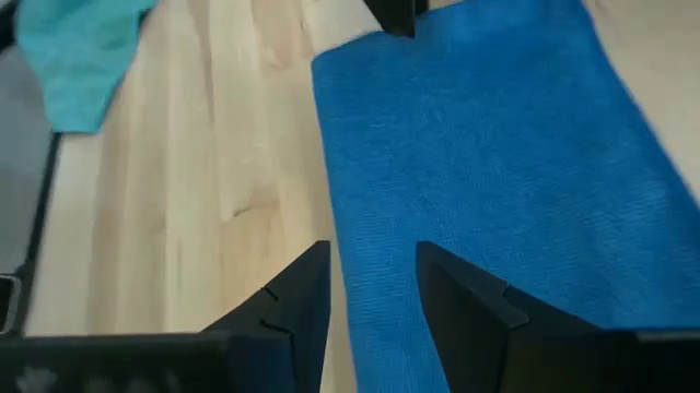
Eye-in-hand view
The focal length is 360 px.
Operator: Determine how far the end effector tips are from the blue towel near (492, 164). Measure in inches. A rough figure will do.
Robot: 3 inches
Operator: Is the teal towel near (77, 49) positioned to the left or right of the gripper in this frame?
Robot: Left
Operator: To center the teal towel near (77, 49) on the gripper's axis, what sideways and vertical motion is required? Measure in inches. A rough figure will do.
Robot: 12 inches to the left, then 3 inches up
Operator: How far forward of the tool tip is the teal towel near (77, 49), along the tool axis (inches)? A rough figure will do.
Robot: 12 inches
